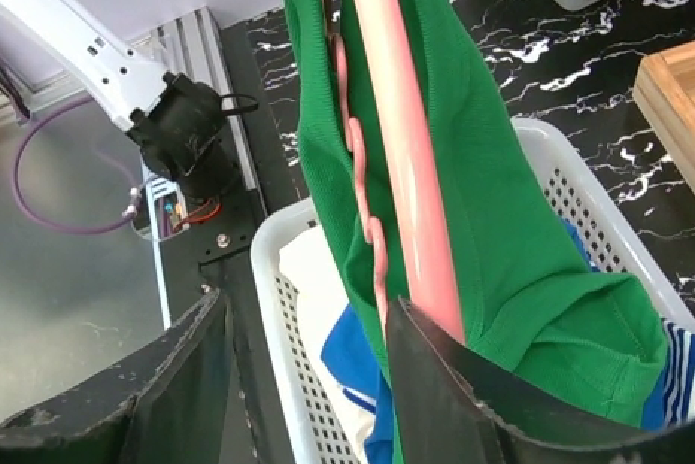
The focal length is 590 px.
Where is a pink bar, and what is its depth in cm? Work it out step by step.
Pixel: (421, 220)
Endpoints: (378, 110), (420, 101)
Apparent size = sqrt((420 - 378)**2 + (110 - 101)**2) = 43 px
Physical size ~ 1.1 cm
Distance = focal length * physical size / apparent size = 590 * 1.1 / 43 = 15.1 cm
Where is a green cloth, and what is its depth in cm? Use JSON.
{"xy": [577, 331], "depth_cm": 32.5}
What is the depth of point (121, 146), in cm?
73.9
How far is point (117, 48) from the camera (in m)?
0.510
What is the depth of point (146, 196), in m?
0.684
